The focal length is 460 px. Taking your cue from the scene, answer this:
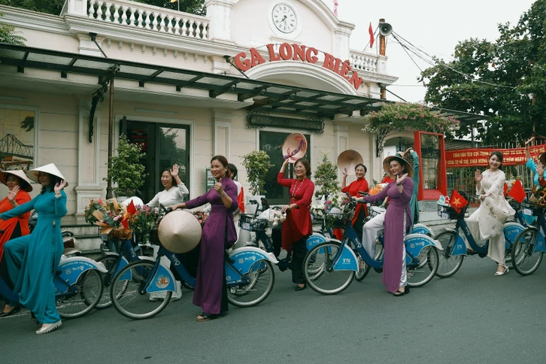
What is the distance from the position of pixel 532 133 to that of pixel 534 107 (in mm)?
1175

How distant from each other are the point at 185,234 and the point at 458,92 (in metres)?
16.4

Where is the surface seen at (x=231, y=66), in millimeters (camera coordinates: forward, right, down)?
(12007, -1088, -3022)

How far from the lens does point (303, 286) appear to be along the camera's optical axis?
20.0ft

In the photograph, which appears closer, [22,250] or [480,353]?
[480,353]

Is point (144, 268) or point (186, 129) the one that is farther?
point (186, 129)

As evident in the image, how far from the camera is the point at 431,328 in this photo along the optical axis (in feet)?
14.2

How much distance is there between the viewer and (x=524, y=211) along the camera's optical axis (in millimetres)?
7852

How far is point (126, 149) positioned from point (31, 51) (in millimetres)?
2335

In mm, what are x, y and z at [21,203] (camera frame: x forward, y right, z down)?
(5388, -2912, 247)

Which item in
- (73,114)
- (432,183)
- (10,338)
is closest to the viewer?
(10,338)

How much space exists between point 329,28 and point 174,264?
11143 mm

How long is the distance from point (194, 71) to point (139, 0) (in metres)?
10.0

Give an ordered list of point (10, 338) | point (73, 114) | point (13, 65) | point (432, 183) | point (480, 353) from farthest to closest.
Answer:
point (432, 183)
point (73, 114)
point (13, 65)
point (10, 338)
point (480, 353)

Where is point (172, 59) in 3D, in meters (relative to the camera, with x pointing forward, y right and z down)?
(11.19, -2.44, -2.99)

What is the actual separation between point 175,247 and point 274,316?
4.16 ft

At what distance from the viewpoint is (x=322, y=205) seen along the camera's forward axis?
6.17 metres

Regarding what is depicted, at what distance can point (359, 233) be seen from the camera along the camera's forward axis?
716 cm

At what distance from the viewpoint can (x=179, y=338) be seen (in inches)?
167

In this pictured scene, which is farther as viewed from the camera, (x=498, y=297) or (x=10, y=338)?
(x=498, y=297)

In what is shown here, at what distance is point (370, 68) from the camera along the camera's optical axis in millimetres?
14863

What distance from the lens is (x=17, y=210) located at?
15.1ft

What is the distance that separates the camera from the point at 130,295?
17.1 feet
